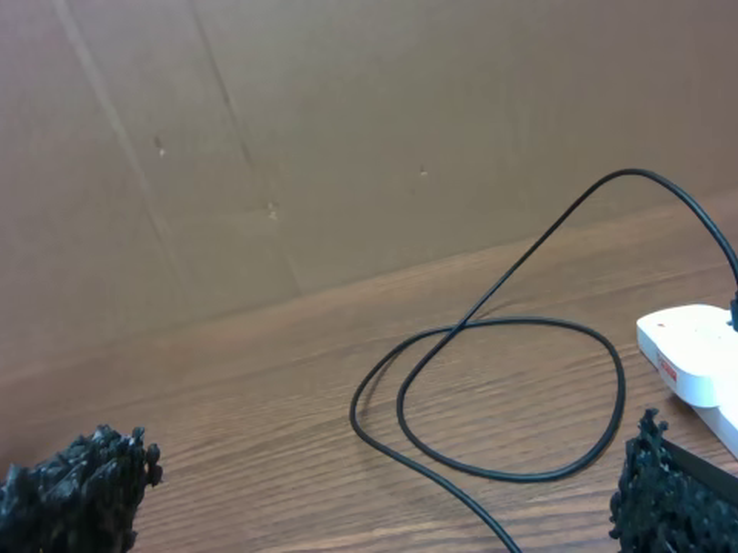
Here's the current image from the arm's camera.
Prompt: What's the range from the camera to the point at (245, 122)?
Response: 580 mm, roughly.

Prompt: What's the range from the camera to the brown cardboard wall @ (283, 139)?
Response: 586 mm, roughly.

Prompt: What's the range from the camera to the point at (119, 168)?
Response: 610 mm, roughly.

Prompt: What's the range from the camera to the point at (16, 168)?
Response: 615 mm, roughly.

